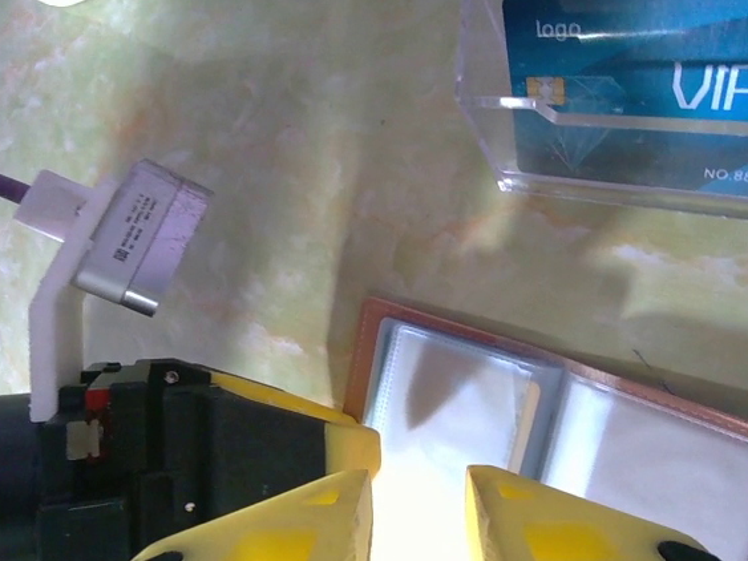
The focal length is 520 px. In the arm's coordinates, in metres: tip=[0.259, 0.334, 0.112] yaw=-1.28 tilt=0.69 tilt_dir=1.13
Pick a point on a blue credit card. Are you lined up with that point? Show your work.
Blue credit card: at (658, 84)
Where the gripper would land if lowered vertically: (557, 403)
Error right in the image ~ 0.035 m
Error up in the image ~ 0.088 m
Image right, in the arm's axes = (cos(yaw), sin(yaw)) = (cos(-1.28), sin(-1.28)) = (0.287, -0.958)
Image up, in the arm's axes = (-sin(yaw), cos(yaw)) = (0.958, 0.287)
Move = error right * image right + error up * image up = 0.035 * (0.287, -0.958) + 0.088 * (0.958, 0.287) = (0.094, -0.008) m
Goal = tip + move = (0.259, 0.334) + (0.094, -0.008) = (0.353, 0.326) m
Length of the move = sqrt(0.094**2 + (-0.008)**2) = 0.094 m
Lined up (within 0.02 m)? 0.094 >= 0.02, so no
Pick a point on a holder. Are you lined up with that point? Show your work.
Holder: at (645, 463)
Where the gripper would land if lowered vertically: (557, 403)
Error right in the image ~ 0.025 m
Error up in the image ~ -0.016 m
Image right, in the arm's axes = (cos(yaw), sin(yaw)) = (cos(-1.28), sin(-1.28)) = (0.287, -0.958)
Image up, in the arm's axes = (-sin(yaw), cos(yaw)) = (0.958, 0.287)
Move = error right * image right + error up * image up = 0.025 * (0.287, -0.958) + (-0.016) * (0.958, 0.287) = (-0.008, -0.029) m
Goal = tip + move = (0.259, 0.334) + (-0.008, -0.029) = (0.251, 0.305) m
Length of the move = sqrt((-0.008)**2 + (-0.029)**2) = 0.030 m
Lined up (within 0.02 m)? 0.030 >= 0.02, so no
